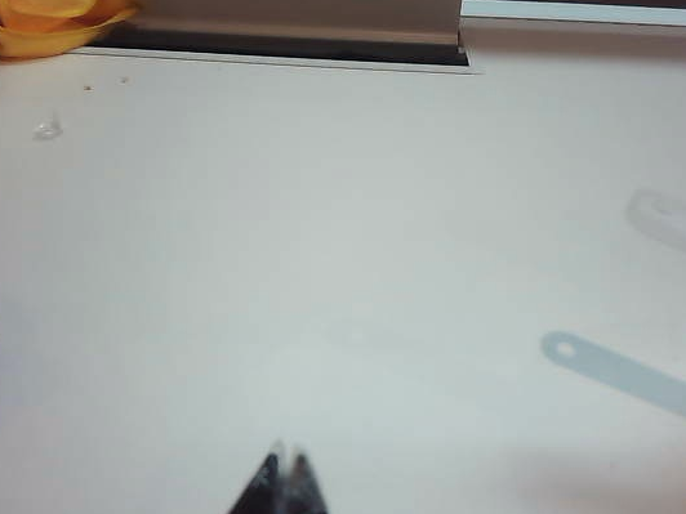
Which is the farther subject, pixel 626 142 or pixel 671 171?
pixel 626 142

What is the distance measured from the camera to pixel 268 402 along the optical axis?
24.4 centimetres

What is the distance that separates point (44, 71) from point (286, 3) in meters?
0.234

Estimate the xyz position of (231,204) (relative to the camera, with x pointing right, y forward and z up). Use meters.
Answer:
(-0.067, 0.351, 0.032)

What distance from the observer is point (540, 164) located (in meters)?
0.396

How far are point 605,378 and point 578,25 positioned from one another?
48.1 cm

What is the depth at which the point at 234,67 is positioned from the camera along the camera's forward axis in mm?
509

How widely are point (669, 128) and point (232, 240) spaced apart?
0.339 metres

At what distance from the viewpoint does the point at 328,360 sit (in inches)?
10.31

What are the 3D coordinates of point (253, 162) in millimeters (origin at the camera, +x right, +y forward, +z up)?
(-60, 388, 63)

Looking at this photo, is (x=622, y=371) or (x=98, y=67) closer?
(x=622, y=371)

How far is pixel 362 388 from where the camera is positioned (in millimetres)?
251

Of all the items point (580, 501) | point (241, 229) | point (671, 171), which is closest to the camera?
point (580, 501)

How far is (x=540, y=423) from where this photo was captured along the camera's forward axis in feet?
0.788

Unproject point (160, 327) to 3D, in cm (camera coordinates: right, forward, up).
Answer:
(-8.5, 27.4, -3.3)

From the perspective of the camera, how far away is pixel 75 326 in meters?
0.273

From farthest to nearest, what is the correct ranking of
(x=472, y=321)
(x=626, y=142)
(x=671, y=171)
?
(x=626, y=142)
(x=671, y=171)
(x=472, y=321)

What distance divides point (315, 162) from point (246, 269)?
0.114 meters

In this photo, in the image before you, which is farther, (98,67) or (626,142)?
(98,67)

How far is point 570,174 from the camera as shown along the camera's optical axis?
38.7 cm

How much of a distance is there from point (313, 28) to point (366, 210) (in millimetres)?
313

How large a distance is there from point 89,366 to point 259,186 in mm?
155

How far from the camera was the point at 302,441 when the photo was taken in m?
0.231
